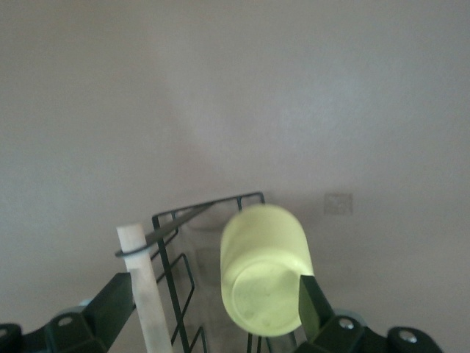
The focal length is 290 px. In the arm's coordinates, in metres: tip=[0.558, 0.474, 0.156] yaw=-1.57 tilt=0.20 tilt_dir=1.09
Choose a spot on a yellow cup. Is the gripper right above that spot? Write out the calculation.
Yellow cup: at (262, 273)
Going straight down, the gripper lands at: (221, 275)
Offset right in the picture ≈ 0.025 m
Offset up in the picture ≈ 0.004 m
Picture right, in the arm's axes = (cos(yaw), sin(yaw)) = (cos(-1.57), sin(-1.57)) = (0.001, -1.000)
Picture up, in the arm's axes = (-sin(yaw), cos(yaw)) = (1.000, 0.001)
Move = offset right × picture right + offset up × picture up = 0.025 × (0.001, -1.000) + 0.004 × (1.000, 0.001) = (0.004, -0.025) m
Target = tip + move = (0.558, 0.474) + (0.004, -0.025) = (0.562, 0.449) m
Distance to move = √(0.004² + (-0.025)²) = 0.025 m
Lined up (within 0.02 m)? 0.025 ≥ 0.02, so no
